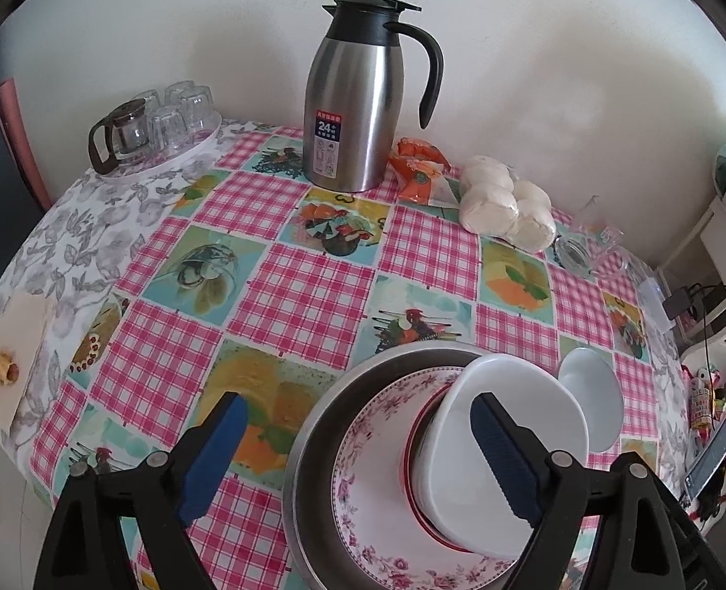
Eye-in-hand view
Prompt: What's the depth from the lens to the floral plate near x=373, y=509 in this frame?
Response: approximately 176 mm

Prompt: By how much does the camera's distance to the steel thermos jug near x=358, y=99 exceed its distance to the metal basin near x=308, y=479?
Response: approximately 145 mm

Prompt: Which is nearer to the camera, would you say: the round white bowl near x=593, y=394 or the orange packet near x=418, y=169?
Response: the round white bowl

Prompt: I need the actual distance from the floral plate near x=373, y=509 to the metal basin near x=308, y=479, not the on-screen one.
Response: approximately 55 mm

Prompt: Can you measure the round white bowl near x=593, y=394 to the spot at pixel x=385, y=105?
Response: approximately 417 mm

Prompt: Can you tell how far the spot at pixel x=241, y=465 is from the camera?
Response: approximately 211 mm

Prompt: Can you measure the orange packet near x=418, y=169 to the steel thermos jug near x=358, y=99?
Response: approximately 133 mm

